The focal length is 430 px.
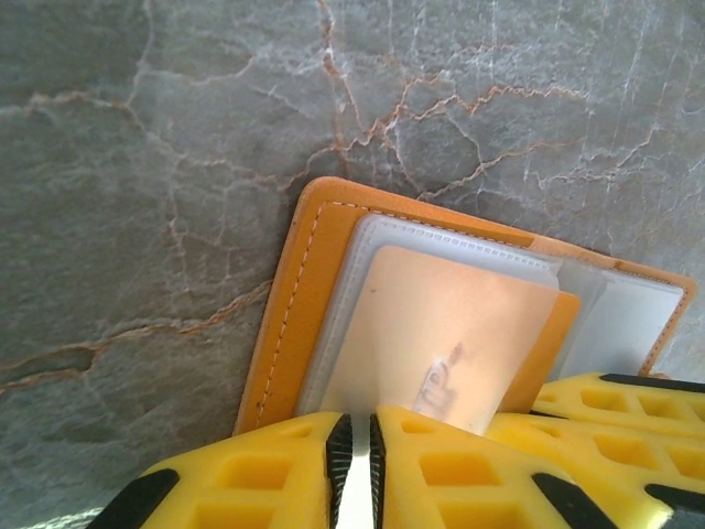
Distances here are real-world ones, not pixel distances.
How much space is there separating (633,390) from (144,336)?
0.393 feet

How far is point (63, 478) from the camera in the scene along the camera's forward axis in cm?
7.0

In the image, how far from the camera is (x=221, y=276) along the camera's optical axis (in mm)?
73

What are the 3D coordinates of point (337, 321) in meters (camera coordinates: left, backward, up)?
(0.002, -0.082, -0.010)

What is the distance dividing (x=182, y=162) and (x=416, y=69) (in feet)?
0.15

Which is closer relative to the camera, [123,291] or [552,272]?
[123,291]

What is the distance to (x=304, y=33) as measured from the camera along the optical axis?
0.07 m

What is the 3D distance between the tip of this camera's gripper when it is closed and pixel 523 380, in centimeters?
4.3

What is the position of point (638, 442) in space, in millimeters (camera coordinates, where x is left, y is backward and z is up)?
(-63, -93, -38)

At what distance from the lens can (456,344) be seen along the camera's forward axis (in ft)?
0.31

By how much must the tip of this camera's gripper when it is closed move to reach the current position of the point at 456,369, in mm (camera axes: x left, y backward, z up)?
(-23, -3, 11)

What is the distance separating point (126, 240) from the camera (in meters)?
0.06

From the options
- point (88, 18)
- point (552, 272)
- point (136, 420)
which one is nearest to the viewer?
point (88, 18)

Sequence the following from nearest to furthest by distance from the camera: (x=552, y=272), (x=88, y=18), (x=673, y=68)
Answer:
(x=88, y=18) → (x=552, y=272) → (x=673, y=68)

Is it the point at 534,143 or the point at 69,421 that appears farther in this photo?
the point at 534,143

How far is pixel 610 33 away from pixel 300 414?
4.60 inches

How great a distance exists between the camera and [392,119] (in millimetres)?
81

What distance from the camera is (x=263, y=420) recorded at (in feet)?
0.28

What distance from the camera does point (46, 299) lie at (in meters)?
0.06

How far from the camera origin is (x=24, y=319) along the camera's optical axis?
59 mm

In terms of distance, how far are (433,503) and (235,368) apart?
42 millimetres

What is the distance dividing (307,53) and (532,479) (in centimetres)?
7.2

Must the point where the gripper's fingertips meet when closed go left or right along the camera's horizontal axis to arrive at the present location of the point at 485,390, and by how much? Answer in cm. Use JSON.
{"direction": "right", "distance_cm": 3.1}

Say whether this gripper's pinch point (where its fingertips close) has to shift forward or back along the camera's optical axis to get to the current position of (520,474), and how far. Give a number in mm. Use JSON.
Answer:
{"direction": "back", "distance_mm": 31}

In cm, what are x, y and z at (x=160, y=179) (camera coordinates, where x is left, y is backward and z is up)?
(2.7, -6.3, 1.3)

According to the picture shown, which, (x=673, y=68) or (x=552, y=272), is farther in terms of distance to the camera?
(x=673, y=68)

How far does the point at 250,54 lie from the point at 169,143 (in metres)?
0.02
